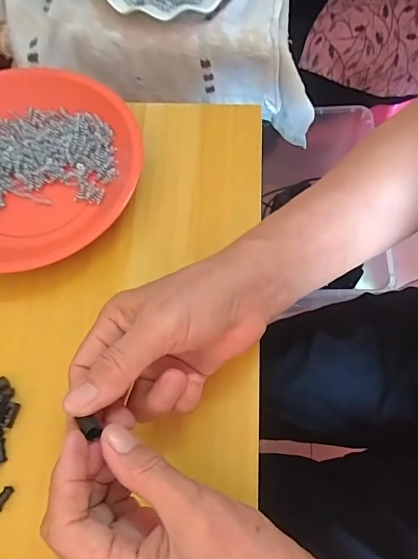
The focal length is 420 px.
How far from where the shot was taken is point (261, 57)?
50.2cm

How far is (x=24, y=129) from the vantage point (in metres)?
0.42

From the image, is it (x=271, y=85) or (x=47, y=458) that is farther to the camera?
(x=271, y=85)

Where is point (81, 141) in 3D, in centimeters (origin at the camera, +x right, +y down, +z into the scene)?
(-10.5, -11.1, 40.4)

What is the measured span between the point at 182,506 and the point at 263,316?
124 mm

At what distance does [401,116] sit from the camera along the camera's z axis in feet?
1.04

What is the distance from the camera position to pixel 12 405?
307 mm

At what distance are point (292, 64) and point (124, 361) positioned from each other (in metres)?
0.42

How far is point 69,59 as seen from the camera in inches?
21.13

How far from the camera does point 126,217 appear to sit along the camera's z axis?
1.223 ft

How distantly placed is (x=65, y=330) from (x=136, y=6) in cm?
36.6

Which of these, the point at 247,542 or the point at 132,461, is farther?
the point at 132,461

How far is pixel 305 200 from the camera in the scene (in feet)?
0.93

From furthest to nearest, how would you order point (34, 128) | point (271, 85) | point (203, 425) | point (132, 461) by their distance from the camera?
point (271, 85)
point (34, 128)
point (203, 425)
point (132, 461)

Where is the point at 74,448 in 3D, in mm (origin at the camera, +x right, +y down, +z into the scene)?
(-64, 83, 202)

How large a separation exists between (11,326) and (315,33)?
553 millimetres

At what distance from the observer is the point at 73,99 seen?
0.42 m

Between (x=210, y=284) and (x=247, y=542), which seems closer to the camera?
(x=247, y=542)

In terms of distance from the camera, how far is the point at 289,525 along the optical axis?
370 mm

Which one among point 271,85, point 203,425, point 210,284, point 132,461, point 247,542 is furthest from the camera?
point 271,85

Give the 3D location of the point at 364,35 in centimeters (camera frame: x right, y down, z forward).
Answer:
(21.5, -31.8, 60.9)

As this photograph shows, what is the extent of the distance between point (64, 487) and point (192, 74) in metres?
0.48
